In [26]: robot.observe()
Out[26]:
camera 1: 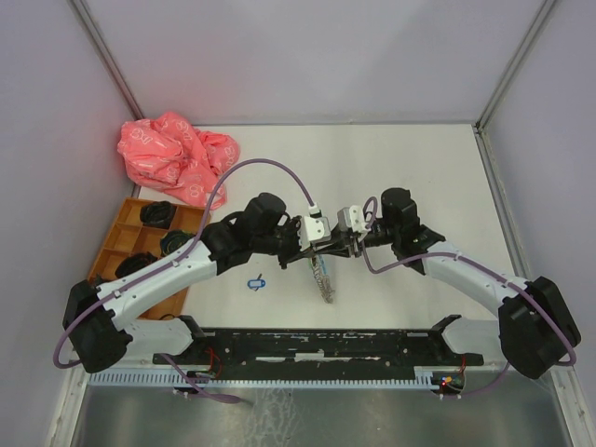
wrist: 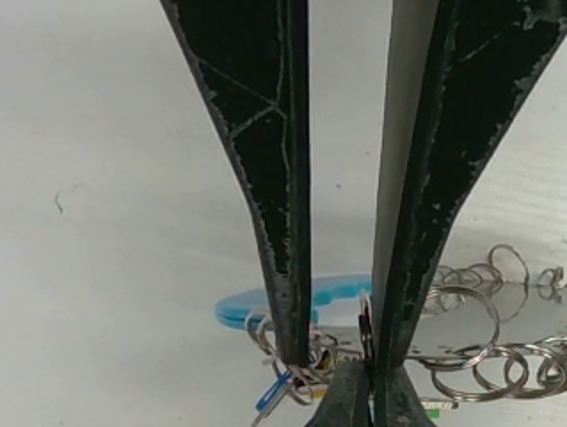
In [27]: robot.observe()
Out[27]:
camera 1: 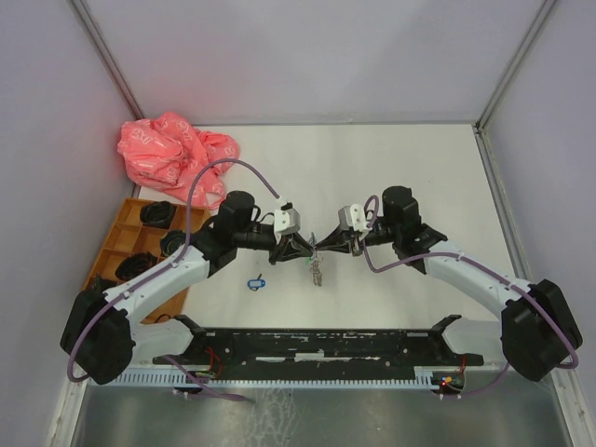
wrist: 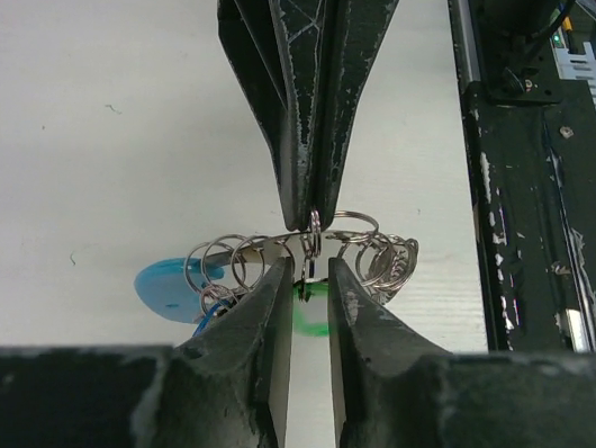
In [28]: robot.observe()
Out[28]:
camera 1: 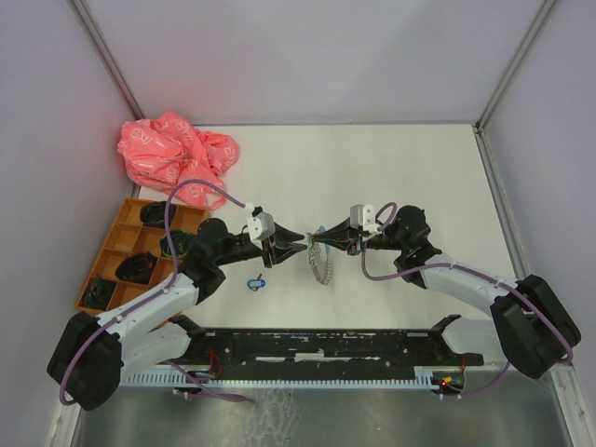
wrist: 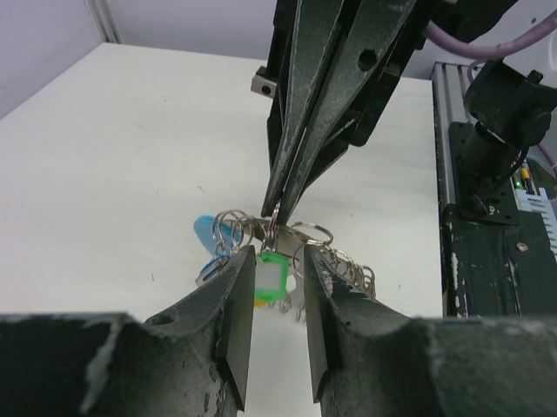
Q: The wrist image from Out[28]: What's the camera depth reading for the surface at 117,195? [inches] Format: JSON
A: {"estimate_in": 17.7}
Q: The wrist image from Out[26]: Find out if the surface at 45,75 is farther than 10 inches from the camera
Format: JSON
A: {"estimate": true}
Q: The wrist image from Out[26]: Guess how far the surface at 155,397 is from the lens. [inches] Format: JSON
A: {"estimate_in": 12.9}
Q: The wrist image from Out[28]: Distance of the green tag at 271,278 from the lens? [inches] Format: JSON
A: {"estimate_in": 6.8}
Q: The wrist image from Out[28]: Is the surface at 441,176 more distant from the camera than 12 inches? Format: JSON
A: {"estimate": true}
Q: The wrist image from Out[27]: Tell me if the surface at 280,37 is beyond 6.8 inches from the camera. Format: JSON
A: {"estimate": false}
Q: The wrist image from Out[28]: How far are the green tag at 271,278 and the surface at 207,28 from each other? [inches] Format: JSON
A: {"estimate_in": 27.8}
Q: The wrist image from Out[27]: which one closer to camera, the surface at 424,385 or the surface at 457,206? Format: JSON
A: {"estimate": "surface at 424,385"}
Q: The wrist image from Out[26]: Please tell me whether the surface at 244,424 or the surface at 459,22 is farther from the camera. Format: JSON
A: {"estimate": "surface at 244,424"}
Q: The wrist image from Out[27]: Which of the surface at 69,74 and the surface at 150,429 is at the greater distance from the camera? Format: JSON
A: {"estimate": "surface at 69,74"}
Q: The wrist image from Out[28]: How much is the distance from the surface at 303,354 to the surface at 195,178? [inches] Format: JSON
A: {"estimate_in": 10.7}
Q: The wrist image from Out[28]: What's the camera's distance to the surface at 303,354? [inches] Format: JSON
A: {"estimate_in": 12.4}
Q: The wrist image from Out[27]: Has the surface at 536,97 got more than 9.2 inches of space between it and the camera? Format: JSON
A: {"estimate": true}
